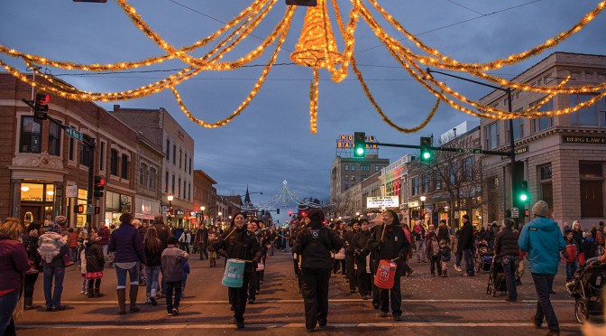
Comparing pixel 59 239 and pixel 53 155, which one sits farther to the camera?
pixel 53 155

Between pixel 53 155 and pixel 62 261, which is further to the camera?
pixel 53 155

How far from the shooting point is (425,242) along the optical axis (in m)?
25.8

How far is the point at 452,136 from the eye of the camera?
52.0 m

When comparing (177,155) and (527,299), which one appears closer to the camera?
(527,299)

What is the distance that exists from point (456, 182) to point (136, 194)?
25178 millimetres

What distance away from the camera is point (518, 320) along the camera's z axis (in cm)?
918

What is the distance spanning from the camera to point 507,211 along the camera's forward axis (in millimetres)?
24562

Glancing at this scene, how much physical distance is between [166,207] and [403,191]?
30419 mm

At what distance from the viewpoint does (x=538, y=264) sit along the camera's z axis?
7.94 metres

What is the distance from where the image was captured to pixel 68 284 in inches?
615

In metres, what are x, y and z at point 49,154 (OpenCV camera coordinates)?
(-13.50, -0.70, 27.73)

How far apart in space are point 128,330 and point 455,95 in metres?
8.30

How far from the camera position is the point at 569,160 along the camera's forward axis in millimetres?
34031

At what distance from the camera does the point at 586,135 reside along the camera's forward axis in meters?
34.4

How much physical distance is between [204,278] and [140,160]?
93.3 feet

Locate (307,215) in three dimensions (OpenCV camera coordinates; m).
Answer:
(0.09, 0.82, 9.02)

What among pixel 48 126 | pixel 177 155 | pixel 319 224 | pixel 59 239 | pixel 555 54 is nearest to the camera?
pixel 319 224

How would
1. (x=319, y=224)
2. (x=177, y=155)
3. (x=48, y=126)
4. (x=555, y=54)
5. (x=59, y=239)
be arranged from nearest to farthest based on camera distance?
(x=319, y=224), (x=59, y=239), (x=48, y=126), (x=555, y=54), (x=177, y=155)

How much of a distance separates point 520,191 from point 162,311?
1842 cm

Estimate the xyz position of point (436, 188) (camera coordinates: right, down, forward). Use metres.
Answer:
(12.57, 1.92, 49.28)

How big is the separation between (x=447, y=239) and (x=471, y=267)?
1.70m

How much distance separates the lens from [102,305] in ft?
36.6
